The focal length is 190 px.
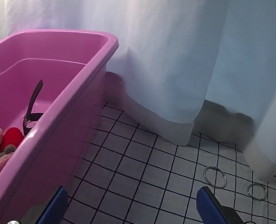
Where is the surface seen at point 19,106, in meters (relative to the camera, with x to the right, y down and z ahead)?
(-0.278, -0.021, 0.379)

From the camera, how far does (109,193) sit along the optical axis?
0.945 ft

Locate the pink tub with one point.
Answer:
(59, 129)

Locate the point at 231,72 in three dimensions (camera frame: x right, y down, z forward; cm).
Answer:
(17.5, -7.8, 31.7)

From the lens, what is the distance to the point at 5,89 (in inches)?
12.84

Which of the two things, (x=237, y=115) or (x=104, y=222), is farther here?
(x=237, y=115)

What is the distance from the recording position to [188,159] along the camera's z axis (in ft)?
1.171

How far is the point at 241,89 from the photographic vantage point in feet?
1.069

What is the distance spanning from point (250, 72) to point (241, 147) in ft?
0.605

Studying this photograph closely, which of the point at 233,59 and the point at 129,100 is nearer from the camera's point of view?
the point at 233,59

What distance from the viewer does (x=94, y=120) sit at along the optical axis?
34.0 cm

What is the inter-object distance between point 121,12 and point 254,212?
45.6 cm

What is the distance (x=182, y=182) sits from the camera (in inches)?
12.51

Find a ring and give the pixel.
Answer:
[256, 192]

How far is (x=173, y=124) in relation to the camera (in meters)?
0.344

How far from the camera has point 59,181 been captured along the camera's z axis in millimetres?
233

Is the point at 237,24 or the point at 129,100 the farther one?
the point at 129,100

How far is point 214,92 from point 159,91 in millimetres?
124

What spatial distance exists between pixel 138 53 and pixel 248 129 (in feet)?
0.921

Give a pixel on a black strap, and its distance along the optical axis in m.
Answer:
[35,94], 0.283 m
